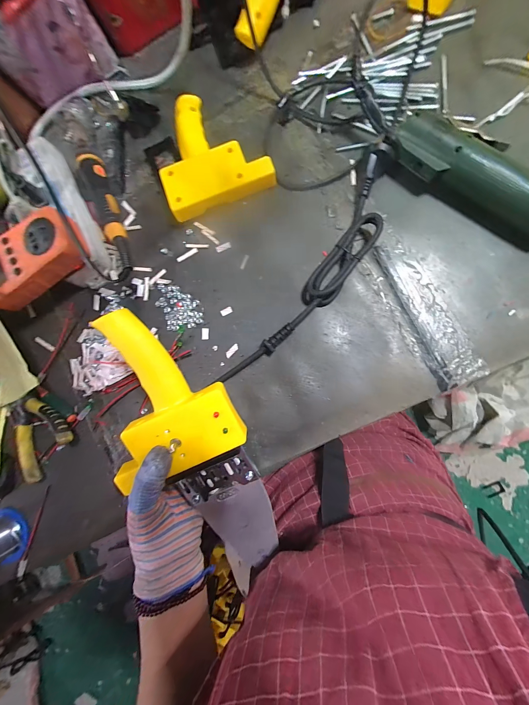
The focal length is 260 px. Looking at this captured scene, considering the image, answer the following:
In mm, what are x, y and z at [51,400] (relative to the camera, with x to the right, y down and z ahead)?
(-277, 62, 339)

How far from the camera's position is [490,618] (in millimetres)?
148

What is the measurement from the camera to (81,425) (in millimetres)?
336

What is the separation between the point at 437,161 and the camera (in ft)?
0.864

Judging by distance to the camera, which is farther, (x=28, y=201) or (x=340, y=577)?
(x=28, y=201)

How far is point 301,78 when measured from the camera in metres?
0.321

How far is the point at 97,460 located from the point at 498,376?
113.5cm

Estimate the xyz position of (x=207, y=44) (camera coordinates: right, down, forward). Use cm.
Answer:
(-7.7, -41.9, 35.6)

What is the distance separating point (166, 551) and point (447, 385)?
1.038 ft

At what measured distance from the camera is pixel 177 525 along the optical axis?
0.245 meters

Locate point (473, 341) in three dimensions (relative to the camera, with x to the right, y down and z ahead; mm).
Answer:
(217, -11, 272)

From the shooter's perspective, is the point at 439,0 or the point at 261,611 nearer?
the point at 261,611

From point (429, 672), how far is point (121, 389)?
1.144 ft

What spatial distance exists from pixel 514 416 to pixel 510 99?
3.089 ft

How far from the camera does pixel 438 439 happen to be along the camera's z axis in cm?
93.2

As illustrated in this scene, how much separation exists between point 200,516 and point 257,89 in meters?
0.516

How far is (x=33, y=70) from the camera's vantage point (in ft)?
1.119

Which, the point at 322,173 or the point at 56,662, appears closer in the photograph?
the point at 322,173

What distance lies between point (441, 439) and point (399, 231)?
90.8cm

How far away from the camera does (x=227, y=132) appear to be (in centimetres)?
33.4

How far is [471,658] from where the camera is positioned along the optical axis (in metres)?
0.137

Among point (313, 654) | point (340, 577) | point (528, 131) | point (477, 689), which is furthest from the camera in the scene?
point (528, 131)

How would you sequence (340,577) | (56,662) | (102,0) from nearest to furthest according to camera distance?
(340,577)
(102,0)
(56,662)
